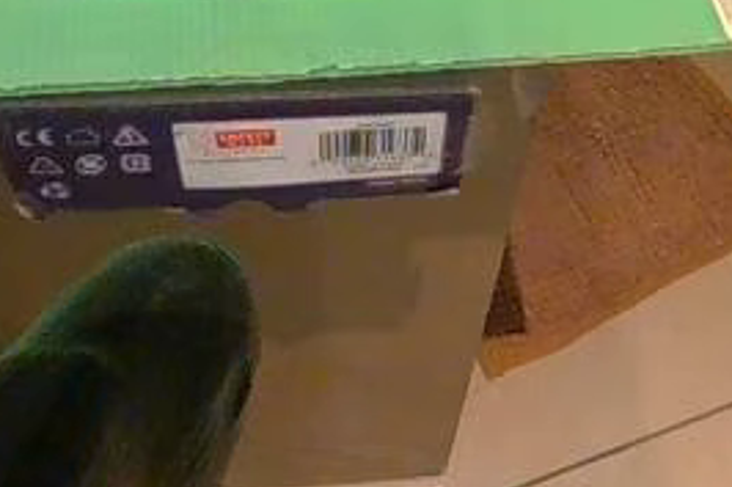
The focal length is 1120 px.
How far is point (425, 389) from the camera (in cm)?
67.1
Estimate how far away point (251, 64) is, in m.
0.294
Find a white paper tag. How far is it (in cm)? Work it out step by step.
Position in the image: (367, 147)
Edge pixels: (178, 157), (444, 143)
Apparent size = √((444 − 178)² + (157 − 143)²) = 266 px
True size ≈ 7.4 cm
Depth = focal length × true size ÷ apparent size = 1120 × 7.4 ÷ 266 = 31.2 cm
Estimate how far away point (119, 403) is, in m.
0.073
